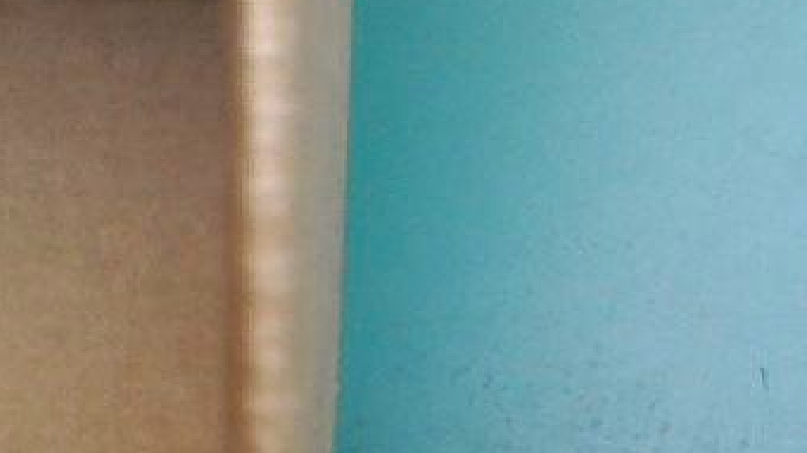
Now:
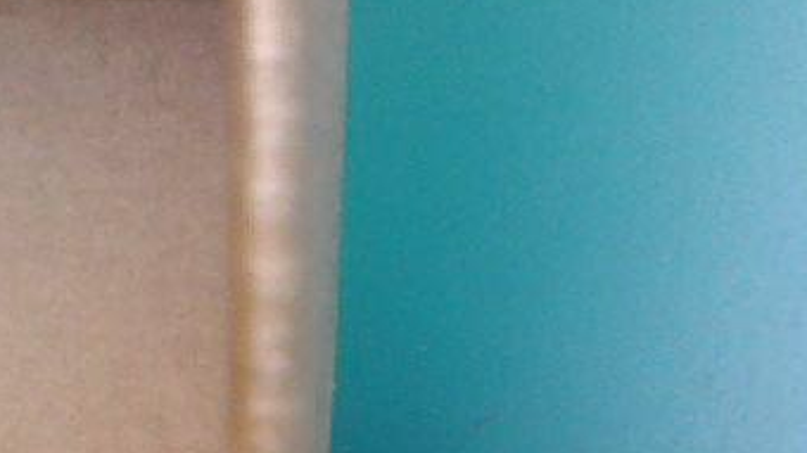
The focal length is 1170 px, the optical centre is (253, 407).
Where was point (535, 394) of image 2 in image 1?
[385, 252]
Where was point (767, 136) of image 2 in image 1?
[576, 57]
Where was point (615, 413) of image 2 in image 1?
[448, 268]
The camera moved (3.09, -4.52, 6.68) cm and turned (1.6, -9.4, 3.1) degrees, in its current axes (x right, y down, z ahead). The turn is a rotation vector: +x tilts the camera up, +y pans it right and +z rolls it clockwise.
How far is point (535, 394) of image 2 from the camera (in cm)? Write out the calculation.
Match in image 1: (385, 252)
Lens distortion: small
With the camera's turn undone = (385, 252) rotated by (-1.6, 9.4, -3.1) degrees = (576, 268)
Shift in y = 268 - 394 = -126 px
Pixels from centre = 268 - 407 = -139 px
Depth = (focal length * move down - pixels from centre * move ahead) / shift = (1170 * (-4.52) - (-139) * 6.68) / (-126) = (-5288.4 - (-928.52)) / (-126) = -4359.88 / (-126) = 34.6 cm
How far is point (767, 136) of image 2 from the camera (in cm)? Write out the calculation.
Match in image 1: (576, 57)
Lens distortion: small
With the camera's turn undone = (576, 57) rotated by (-1.6, 9.4, -3.1) degrees = (770, 49)
Shift in y = 49 - 136 = -87 px
Pixels from centre = 49 - 407 = -358 px
Depth = (focal length * move down - pixels from centre * move ahead) / shift = (1170 * (-4.52) - (-358) * 6.68) / (-87) = (-5288.4 - (-2391.44)) / (-87) = -2896.96 / (-87) = 33.3 cm
